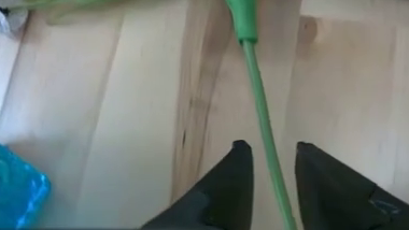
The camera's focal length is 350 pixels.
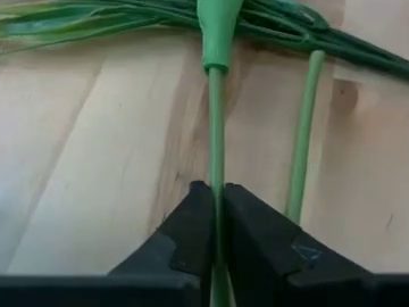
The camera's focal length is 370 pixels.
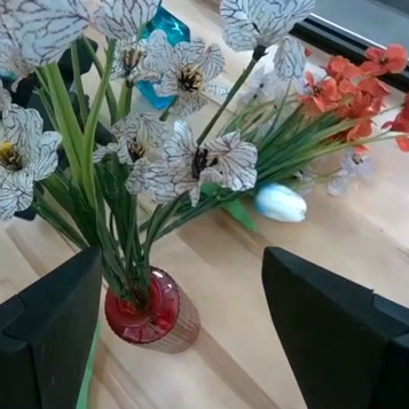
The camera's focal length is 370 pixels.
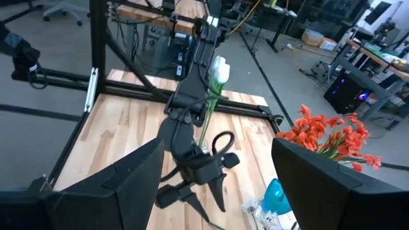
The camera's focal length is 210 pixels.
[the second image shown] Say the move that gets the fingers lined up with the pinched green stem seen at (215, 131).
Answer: left by 0.1 centimetres, up by 1.7 centimetres
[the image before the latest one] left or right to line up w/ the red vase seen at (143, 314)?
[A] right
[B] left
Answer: B
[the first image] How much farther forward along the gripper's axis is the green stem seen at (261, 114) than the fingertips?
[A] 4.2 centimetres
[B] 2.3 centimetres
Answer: A
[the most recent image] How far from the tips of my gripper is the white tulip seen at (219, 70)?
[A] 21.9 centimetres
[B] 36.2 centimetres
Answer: B
